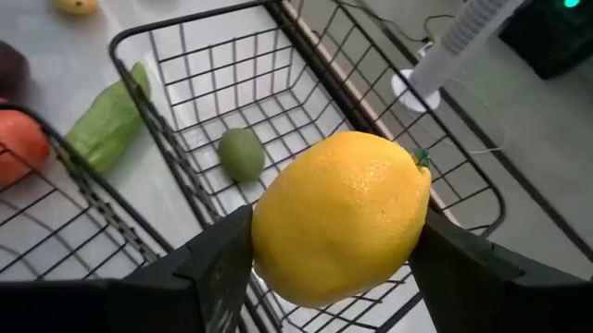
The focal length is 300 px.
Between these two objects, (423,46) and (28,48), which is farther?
(423,46)

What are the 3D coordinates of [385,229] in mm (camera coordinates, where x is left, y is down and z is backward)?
(-23, 17, -82)

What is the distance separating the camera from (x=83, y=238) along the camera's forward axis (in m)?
0.28

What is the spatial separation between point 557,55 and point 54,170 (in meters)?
2.87

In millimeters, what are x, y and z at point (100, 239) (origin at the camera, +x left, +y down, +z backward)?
(191, 68, -284)

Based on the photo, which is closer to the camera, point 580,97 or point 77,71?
point 77,71

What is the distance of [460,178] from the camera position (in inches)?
54.80

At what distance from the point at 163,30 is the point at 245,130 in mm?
220

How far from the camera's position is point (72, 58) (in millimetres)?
362

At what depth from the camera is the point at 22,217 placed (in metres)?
0.28

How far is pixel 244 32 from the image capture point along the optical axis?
44.9cm

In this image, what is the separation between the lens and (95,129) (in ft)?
0.94

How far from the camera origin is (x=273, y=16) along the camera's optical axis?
1.565 feet

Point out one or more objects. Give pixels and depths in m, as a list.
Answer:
- yellow lemon (342,217): 0.082 m

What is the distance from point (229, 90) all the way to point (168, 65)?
85 mm

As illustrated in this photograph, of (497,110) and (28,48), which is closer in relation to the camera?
(28,48)

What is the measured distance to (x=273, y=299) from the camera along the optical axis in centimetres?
29.5

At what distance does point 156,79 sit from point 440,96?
1.73 meters
